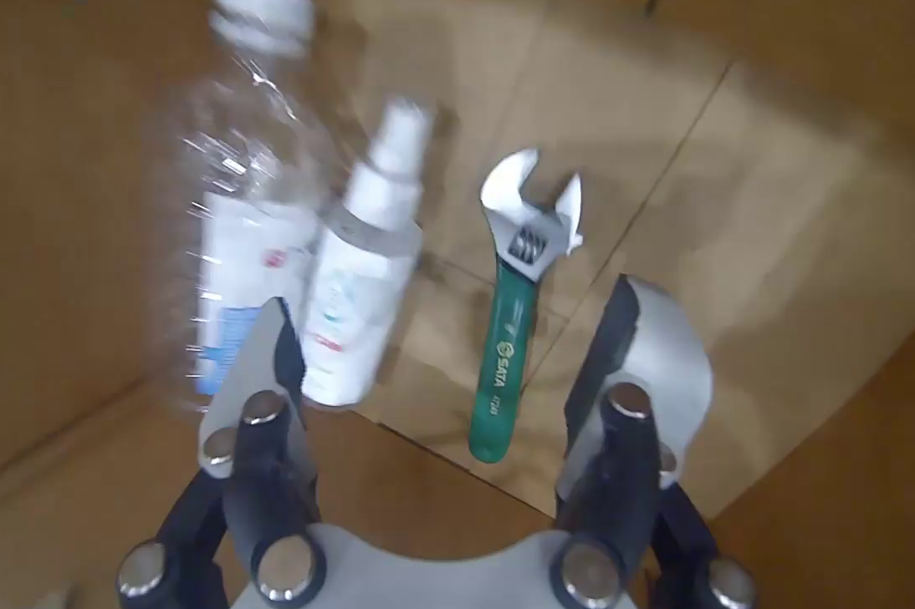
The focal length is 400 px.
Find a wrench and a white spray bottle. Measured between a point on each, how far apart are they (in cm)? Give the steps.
Wrench: pixel (531, 237), depth ≈ 14.2 cm
White spray bottle: pixel (371, 240), depth ≈ 14.4 cm
Difference in the image plane ≈ 5.7 cm
Depth difference = 14.4 - 14.2 = 0.2 cm
Distance = √(difference in the image plane² + depth difference²) = √(5.7² + 0.2²) = 5.7 cm
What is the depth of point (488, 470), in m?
0.22
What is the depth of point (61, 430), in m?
0.16
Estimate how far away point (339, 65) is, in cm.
15.6
